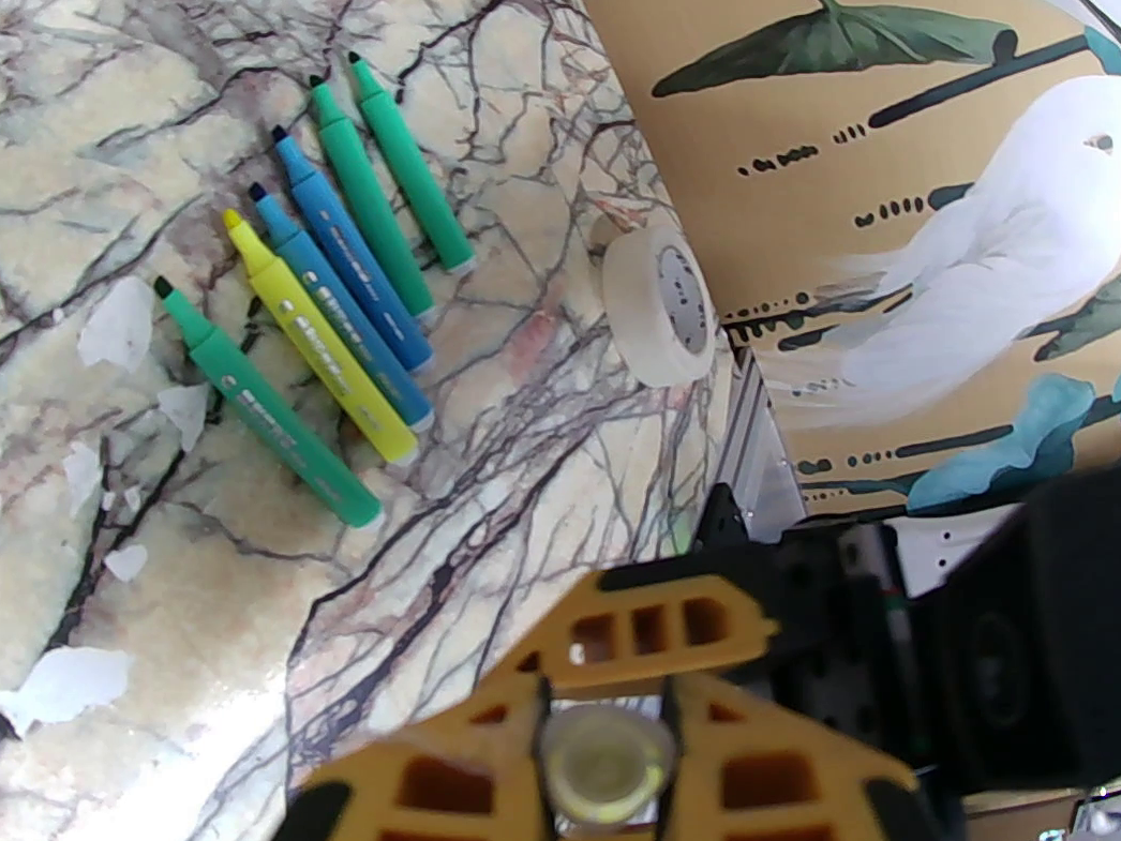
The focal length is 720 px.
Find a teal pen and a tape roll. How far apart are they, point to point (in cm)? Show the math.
Teal pen: pixel (379, 109), depth ≈ 30.8 cm
Tape roll: pixel (655, 297), depth ≈ 47.8 cm
Difference across the image ≈ 15.7 cm
Depth difference = 47.8 - 30.8 = 17.0 cm
Total distance = sqrt(difference across the image^2 + depth difference^2) = sqrt(15.7^2 + 17.0^2) = 23.1 cm
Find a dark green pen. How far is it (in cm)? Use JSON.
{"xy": [341, 140], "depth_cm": 28.2}
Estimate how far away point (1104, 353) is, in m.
0.643
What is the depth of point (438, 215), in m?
0.330
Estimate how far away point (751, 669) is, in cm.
14.0
